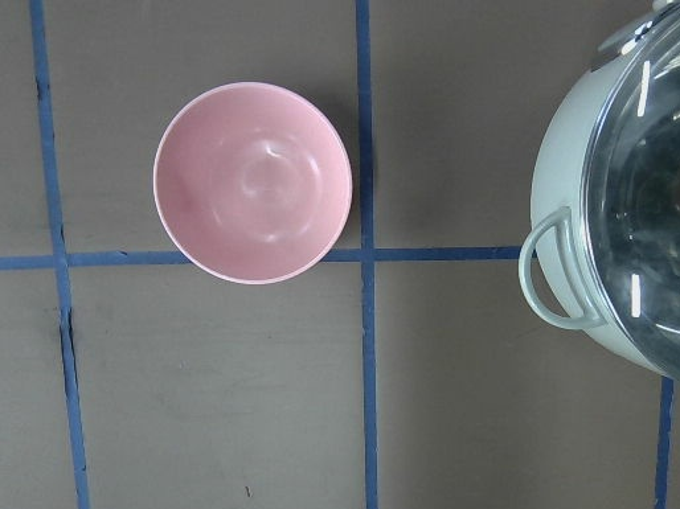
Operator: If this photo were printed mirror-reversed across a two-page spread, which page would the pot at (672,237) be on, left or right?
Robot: Left.
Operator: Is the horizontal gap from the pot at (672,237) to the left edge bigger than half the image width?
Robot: Yes.
